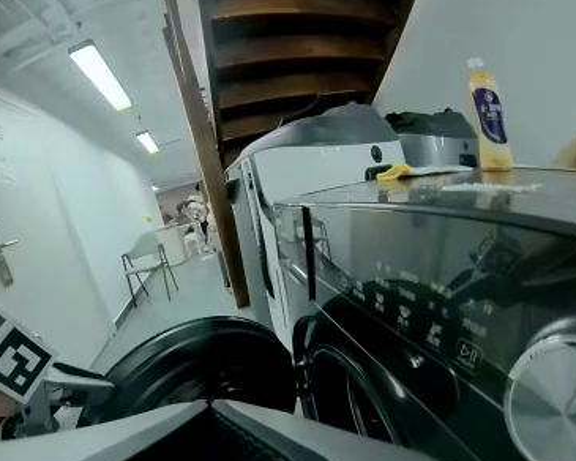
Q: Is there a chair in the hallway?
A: Yes, there is.
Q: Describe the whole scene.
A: A dark front-loading washing machine with its round door open stands in the foreground, with a bottle of yellowish liquid and a small yellow item on top. Another appliance sits behind it beneath a wooden staircase. To the left, a white hallway with ceiling lights leads past a chair to a cluttered area at the far end.
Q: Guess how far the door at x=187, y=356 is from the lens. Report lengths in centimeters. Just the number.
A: 28.6
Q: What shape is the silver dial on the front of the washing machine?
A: Round.
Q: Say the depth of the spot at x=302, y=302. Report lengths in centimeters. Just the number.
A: 38.8
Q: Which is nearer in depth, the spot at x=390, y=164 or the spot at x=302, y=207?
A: spot at x=302, y=207
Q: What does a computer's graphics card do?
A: It processes and produces the images shown on the screen.
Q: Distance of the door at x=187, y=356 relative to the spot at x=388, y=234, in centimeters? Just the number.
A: 29.6
